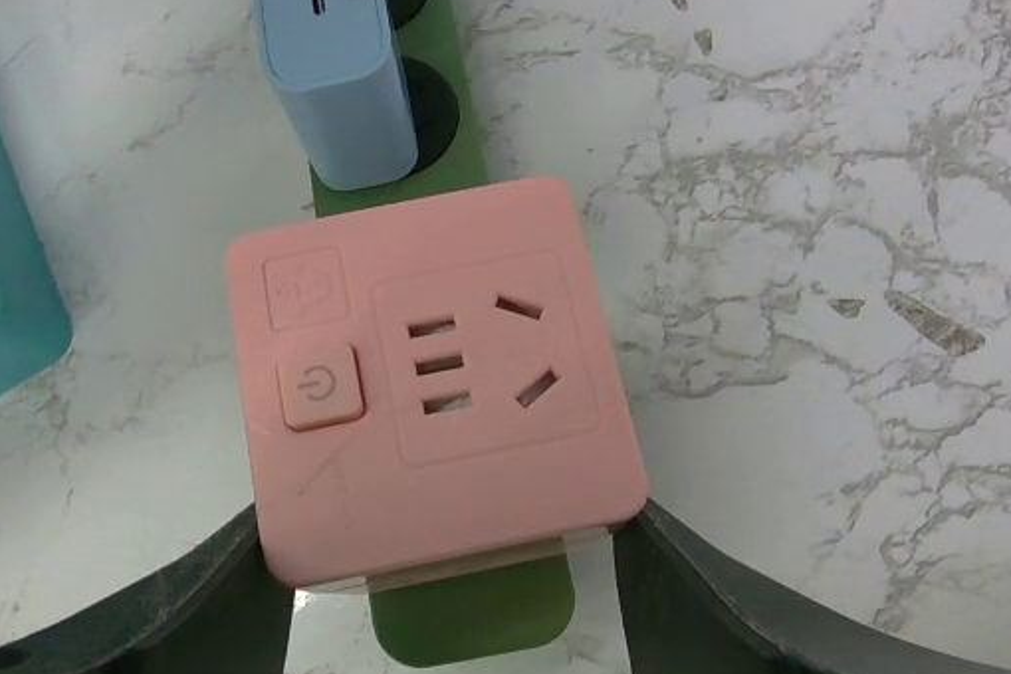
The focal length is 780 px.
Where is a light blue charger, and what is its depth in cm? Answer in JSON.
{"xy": [324, 26], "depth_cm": 15.9}
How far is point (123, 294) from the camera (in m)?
0.26
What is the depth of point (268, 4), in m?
0.16
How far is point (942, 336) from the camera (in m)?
0.20
